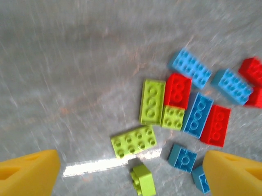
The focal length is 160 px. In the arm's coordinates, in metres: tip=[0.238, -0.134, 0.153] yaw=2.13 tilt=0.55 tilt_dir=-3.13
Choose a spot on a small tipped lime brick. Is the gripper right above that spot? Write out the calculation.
Small tipped lime brick: at (143, 179)
Going straight down, the gripper lands at: (102, 124)
Offset right in the picture ≈ 0.050 m
Offset up in the picture ≈ -0.073 m
Picture right, in the arm's axes = (cos(yaw), sin(yaw)) = (cos(2.13), sin(2.13)) = (-0.531, 0.848)
Picture up, in the arm's axes = (-sin(yaw), cos(yaw)) = (-0.848, -0.531)
Move = offset right * picture right + offset up * picture up = 0.050 * (-0.531, 0.848) + (-0.073) * (-0.848, -0.531) = (0.035, 0.081) m
Target = tip + move = (0.238, -0.134) + (0.035, 0.081) = (0.273, -0.053) m
Length of the move = sqrt(0.035^2 + 0.081^2) = 0.088 m
Lined up (within 0.02 m)? 0.088 >= 0.02, so no
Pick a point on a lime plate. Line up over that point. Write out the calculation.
Lime plate: at (134, 141)
Going straight down, the gripper lands at: (102, 124)
Offset right in the picture ≈ 0.044 m
Offset up in the picture ≈ -0.025 m
Picture right, in the arm's axes = (cos(yaw), sin(yaw)) = (cos(2.13), sin(2.13)) = (-0.531, 0.848)
Picture up, in the arm's axes = (-sin(yaw), cos(yaw)) = (-0.848, -0.531)
Move = offset right * picture right + offset up * picture up = 0.044 * (-0.531, 0.848) + (-0.025) * (-0.848, -0.531) = (-0.002, 0.051) m
Target = tip + move = (0.238, -0.134) + (-0.002, 0.051) = (0.236, -0.083) m
Length of the move = sqrt((-0.002)^2 + 0.051^2) = 0.051 m
Lined up before the move (within 0.02 m)? 0.051 >= 0.02, so no
